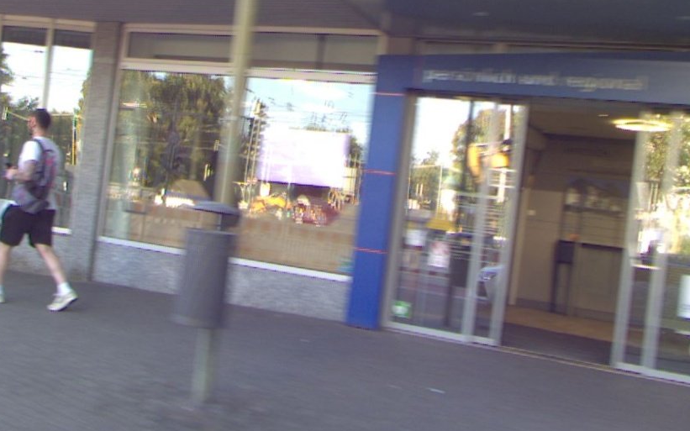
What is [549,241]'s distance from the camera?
1332cm

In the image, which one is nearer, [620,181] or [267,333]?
[267,333]

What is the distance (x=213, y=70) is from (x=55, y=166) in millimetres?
2297

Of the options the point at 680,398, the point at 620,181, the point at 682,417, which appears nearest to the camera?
the point at 682,417

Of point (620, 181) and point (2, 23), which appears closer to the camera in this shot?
point (2, 23)

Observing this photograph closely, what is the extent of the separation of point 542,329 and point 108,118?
5.96 m

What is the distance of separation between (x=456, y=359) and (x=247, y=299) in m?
2.58

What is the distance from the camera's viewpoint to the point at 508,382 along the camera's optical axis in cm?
696

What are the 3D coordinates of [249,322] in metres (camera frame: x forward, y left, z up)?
(8.31, 0.98, -1.04)

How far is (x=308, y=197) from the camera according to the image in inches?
385

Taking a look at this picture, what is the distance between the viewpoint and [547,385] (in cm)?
700

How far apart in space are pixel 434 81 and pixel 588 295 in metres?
6.14

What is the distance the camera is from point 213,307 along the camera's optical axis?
511 centimetres

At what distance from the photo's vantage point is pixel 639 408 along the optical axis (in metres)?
6.62

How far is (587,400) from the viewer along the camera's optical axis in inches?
263

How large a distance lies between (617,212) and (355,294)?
241 inches

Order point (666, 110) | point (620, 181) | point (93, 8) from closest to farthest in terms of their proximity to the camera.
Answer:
point (666, 110) < point (93, 8) < point (620, 181)

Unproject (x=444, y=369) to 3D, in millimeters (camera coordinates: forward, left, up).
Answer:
(7204, -842, -1273)

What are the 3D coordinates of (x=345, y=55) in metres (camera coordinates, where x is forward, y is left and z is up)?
(9.39, 0.02, 1.74)

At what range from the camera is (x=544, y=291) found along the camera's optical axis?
13313 millimetres

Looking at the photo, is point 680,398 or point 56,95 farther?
point 56,95

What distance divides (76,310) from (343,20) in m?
3.84

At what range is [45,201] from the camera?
7.67 metres
